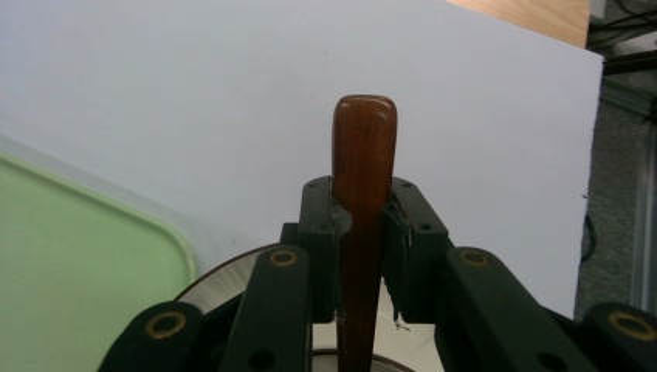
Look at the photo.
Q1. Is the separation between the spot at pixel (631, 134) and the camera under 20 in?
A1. No.

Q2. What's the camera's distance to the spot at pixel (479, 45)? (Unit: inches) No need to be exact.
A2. 10 in.

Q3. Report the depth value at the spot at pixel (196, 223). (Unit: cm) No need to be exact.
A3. 19 cm.

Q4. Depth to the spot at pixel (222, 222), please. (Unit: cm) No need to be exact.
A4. 19 cm.

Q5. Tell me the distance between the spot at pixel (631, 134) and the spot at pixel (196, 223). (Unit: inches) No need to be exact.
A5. 53 in.

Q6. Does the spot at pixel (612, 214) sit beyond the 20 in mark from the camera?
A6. Yes.

